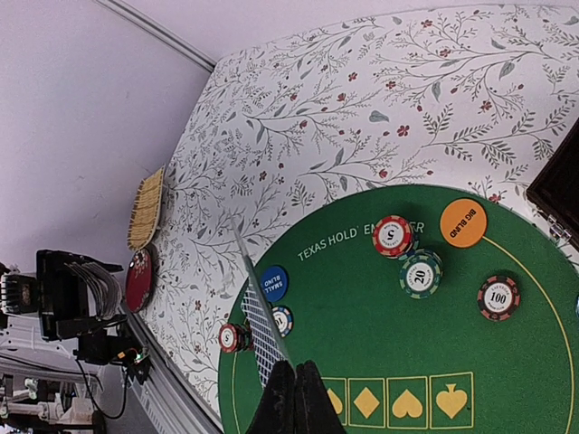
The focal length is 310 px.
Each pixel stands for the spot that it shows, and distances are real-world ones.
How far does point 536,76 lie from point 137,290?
32.86 inches

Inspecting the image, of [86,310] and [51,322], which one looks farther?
[86,310]

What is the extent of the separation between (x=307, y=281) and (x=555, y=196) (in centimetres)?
28.9

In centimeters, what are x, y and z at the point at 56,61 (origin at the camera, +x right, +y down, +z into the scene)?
(-57.2, -37.7, 53.4)

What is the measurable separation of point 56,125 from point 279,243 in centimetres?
63.5

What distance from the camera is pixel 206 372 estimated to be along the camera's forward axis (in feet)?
1.455

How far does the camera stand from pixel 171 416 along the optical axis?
0.468 m

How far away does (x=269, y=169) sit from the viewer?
19.14 inches

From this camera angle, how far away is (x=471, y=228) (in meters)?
0.261

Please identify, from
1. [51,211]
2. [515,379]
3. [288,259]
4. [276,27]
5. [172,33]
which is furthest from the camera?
[172,33]

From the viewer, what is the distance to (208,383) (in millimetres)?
433

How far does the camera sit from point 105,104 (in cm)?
65.9

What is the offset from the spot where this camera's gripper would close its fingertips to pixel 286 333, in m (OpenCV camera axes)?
(-0.007, 0.094, 0.272)

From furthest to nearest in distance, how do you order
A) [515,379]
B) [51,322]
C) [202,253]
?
[202,253]
[51,322]
[515,379]

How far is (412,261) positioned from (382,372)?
0.118 metres

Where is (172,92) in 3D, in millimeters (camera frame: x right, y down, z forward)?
(-334, -346, 779)

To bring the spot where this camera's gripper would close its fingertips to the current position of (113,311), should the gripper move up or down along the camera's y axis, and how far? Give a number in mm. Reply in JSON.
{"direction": "down", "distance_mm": 33}

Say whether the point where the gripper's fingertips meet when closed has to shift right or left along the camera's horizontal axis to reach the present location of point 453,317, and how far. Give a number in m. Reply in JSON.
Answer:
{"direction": "right", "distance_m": 0.151}

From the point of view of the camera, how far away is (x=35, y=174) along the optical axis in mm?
569

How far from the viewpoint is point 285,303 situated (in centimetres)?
38.5

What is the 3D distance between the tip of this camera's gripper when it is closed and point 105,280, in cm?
22.0

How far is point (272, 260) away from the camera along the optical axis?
1.381 feet

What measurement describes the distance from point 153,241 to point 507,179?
705 millimetres

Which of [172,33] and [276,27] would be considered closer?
[276,27]

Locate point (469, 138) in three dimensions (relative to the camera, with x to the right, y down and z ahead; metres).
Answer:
(0.194, -0.084, 0.290)

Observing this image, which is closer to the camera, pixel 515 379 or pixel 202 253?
pixel 515 379

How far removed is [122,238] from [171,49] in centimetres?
54.8
